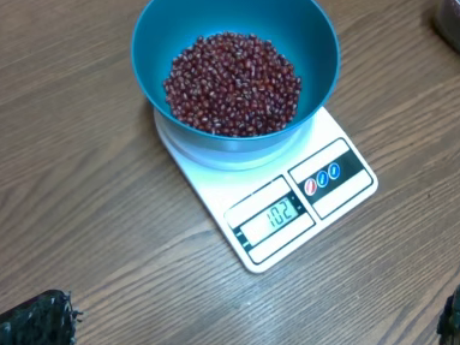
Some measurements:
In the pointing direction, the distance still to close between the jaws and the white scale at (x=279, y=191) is 24 centimeters.
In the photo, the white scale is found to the right of the gripper.
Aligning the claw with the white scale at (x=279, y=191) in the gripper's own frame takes 1 centimeter to the right and 10 centimeters down.
